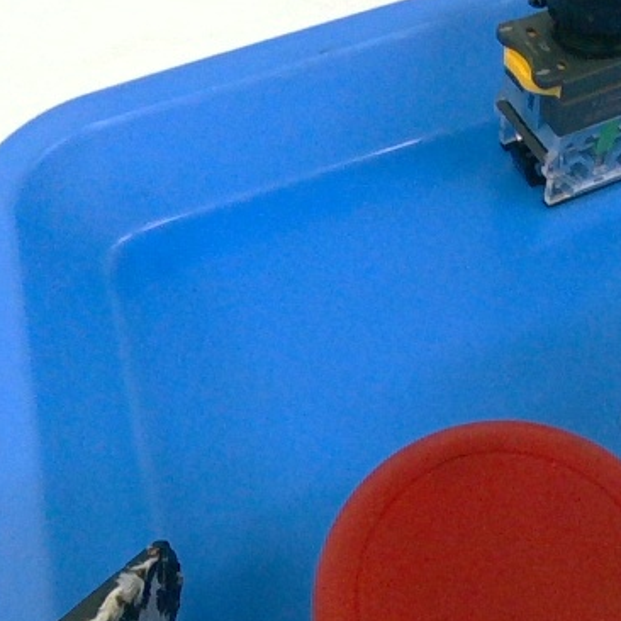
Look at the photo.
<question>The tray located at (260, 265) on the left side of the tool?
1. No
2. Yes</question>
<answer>2</answer>
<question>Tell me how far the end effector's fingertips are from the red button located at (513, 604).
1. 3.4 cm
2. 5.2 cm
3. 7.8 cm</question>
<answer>1</answer>
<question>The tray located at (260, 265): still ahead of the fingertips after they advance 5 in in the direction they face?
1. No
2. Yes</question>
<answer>1</answer>
